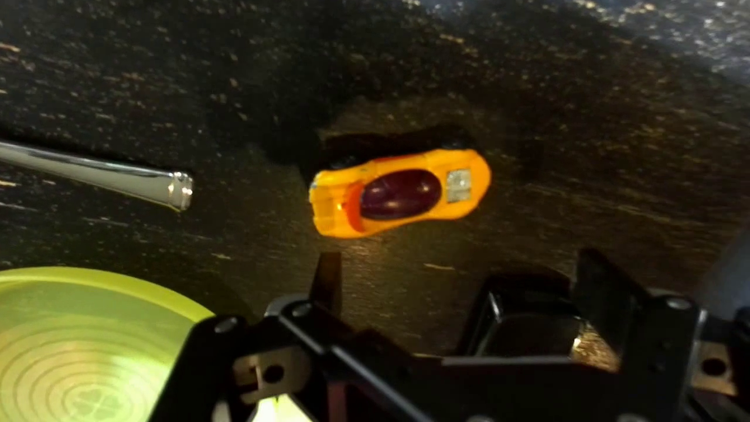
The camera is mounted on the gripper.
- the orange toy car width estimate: 2.7 centimeters
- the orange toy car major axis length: 7.5 centimeters
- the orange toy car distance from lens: 16.8 centimeters
